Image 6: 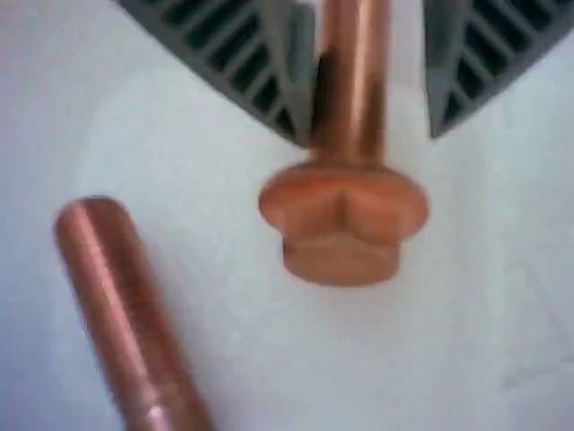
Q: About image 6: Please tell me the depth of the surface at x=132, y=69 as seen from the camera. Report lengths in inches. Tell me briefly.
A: The depth is 4.5 inches.
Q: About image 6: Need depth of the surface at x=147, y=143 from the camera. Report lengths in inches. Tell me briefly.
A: It's about 4.8 inches away.
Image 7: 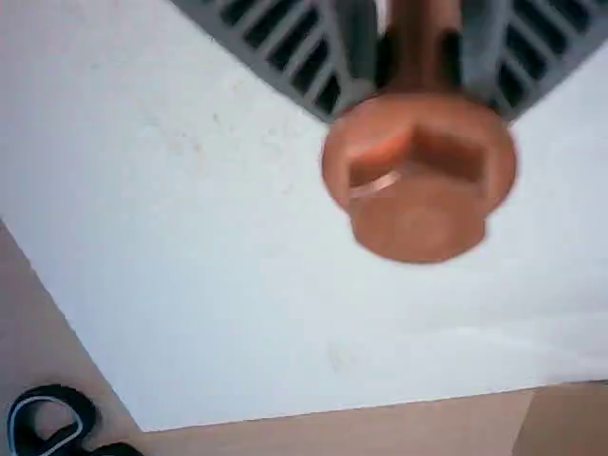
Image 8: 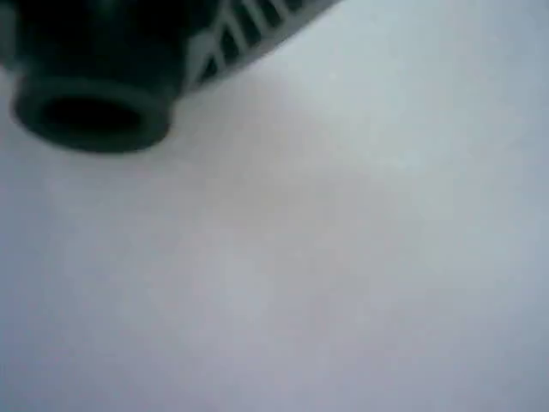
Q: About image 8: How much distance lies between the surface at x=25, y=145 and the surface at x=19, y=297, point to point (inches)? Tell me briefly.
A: The distance is about 2.2 inches.
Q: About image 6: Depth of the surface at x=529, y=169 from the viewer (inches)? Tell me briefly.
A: I'd estimate 4.9 inches.
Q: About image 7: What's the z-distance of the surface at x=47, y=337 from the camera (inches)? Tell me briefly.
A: Maybe 8.8 inches.
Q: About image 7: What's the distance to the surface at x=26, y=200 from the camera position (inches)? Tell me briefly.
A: The depth is 7.9 inches.
